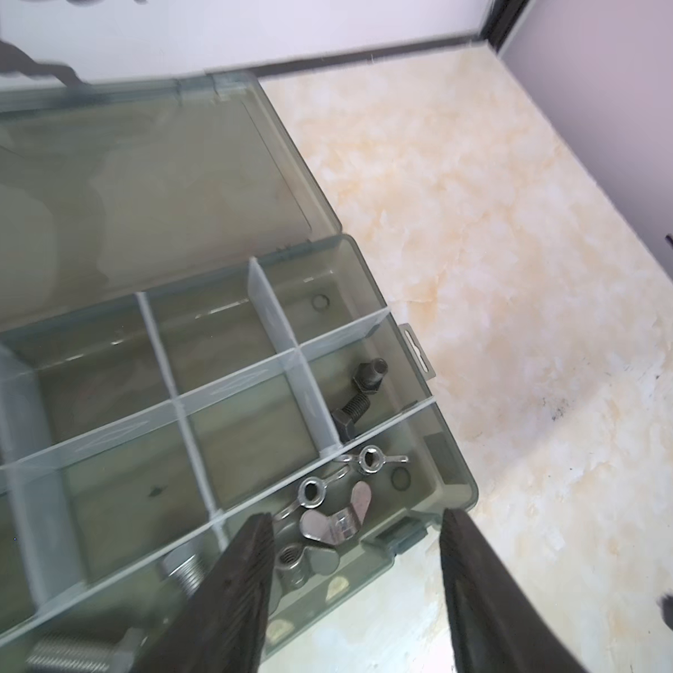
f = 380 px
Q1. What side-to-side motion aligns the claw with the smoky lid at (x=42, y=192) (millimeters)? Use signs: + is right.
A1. -225

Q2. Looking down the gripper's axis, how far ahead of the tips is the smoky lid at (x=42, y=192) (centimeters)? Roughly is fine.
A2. 23

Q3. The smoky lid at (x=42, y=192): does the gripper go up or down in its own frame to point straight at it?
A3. up

